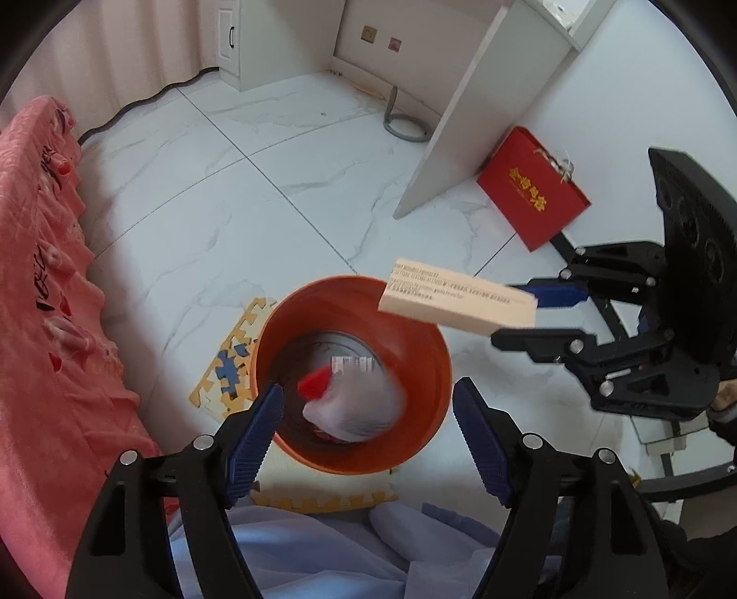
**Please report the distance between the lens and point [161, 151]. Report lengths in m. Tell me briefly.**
Point [161, 151] sits 0.732 meters from the camera.

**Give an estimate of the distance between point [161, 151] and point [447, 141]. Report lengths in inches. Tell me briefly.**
distance from point [161, 151] to point [447, 141] is roughly 39.9 inches

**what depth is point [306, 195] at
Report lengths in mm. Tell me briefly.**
Seen from the camera, point [306, 195] lies at a depth of 780 millimeters.

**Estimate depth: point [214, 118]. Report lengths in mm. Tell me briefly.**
From the lens, point [214, 118] is about 835 millimeters away.

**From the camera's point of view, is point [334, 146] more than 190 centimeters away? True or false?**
False.

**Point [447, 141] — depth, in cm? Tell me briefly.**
The distance between the lens and point [447, 141] is 56.6 centimeters.

